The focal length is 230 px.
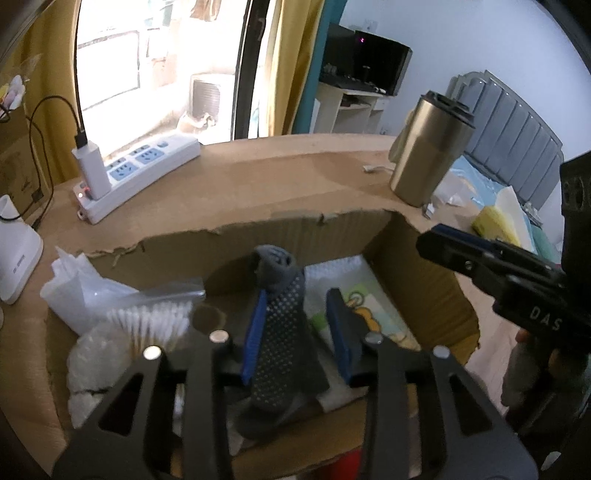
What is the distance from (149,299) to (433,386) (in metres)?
0.15

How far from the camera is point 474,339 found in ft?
0.35

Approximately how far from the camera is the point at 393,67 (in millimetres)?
1170

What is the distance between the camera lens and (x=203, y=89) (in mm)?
1737

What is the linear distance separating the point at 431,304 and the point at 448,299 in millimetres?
18

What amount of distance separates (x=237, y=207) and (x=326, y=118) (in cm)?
105.0

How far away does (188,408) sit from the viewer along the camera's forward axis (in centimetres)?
4.4

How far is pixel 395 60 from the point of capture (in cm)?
112.5

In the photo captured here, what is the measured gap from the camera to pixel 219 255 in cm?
13.9

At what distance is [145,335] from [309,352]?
9.9 centimetres

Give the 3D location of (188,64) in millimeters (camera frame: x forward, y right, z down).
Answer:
(1501, -1009, -1669)

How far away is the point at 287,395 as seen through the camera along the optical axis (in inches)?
4.00

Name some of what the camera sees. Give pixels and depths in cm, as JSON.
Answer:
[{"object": "torn cardboard box", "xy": [296, 229], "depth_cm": 14.9}, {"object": "grey sock", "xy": [281, 332], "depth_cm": 12.5}, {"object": "tissue pack", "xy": [369, 310], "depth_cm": 14.2}]

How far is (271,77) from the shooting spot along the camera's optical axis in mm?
676

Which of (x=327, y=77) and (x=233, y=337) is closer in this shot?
(x=233, y=337)

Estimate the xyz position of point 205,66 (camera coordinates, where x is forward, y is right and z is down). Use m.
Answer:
(1.577, -0.844, -1.646)

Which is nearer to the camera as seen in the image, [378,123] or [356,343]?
[356,343]

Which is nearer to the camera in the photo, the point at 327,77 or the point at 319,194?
the point at 319,194
